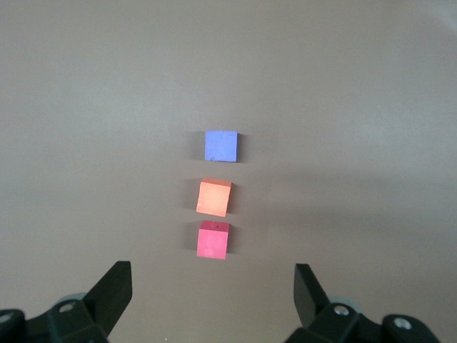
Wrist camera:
[request] In the real world, how wide is the pinkish-red cube seen at (213, 239)? [metres]
[reply] 0.061
[request] Tell me the distance from the viewpoint to the orange block. [metres]
[reply] 0.558
[request] What is the depth value of the blue-purple cube seen at (221, 146)? [metres]
[reply] 0.543
